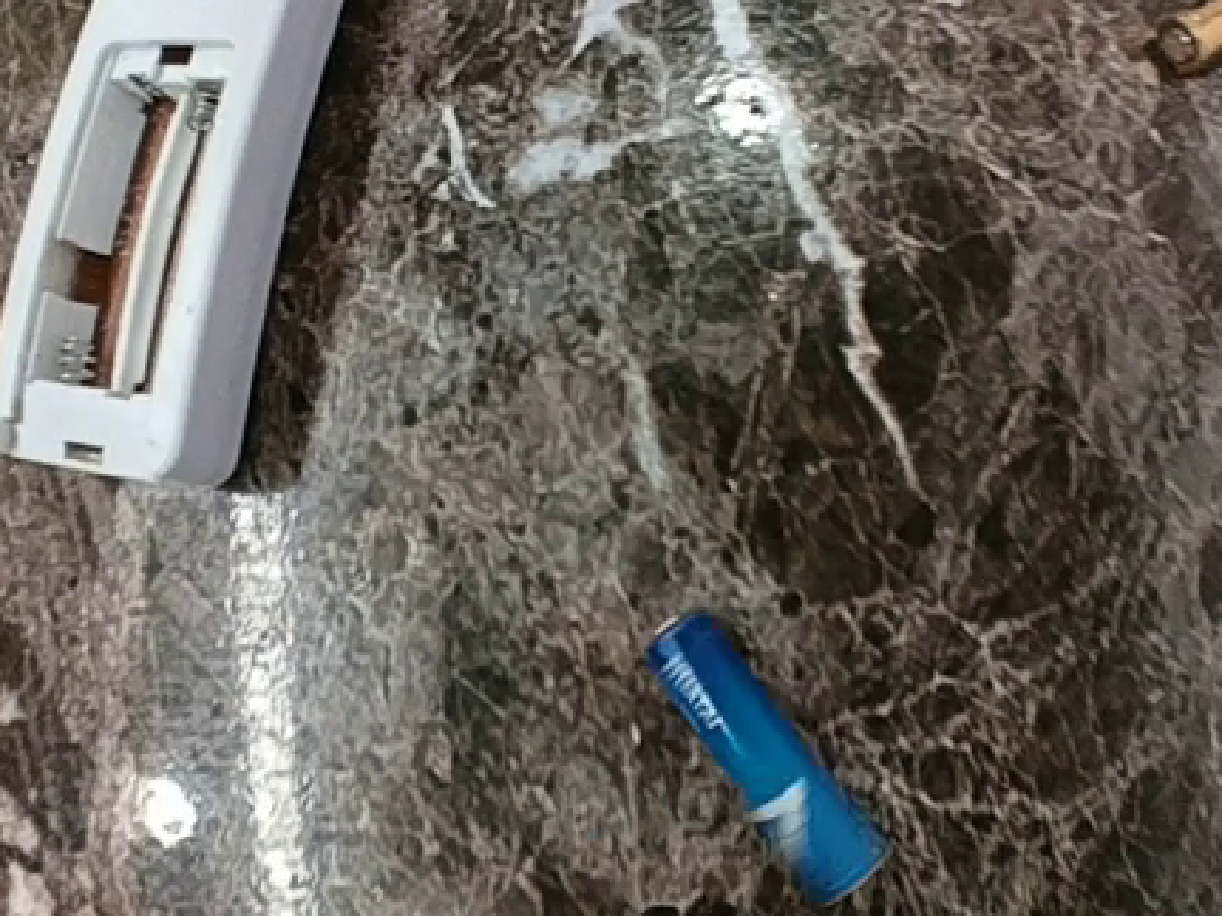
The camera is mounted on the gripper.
How far should the jaws open to grab the blue battery, in m? A rough figure will do. Tell me briefly.
About 0.01 metres, judging by the image.
